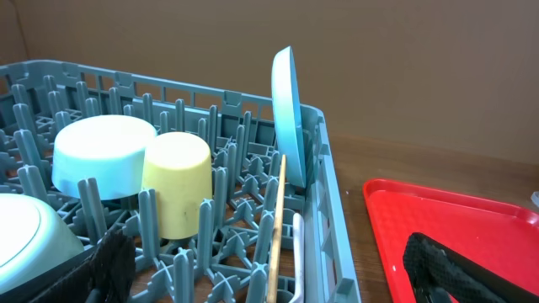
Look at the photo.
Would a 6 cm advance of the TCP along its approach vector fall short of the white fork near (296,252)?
yes
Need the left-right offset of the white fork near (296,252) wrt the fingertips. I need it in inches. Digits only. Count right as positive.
+1.1
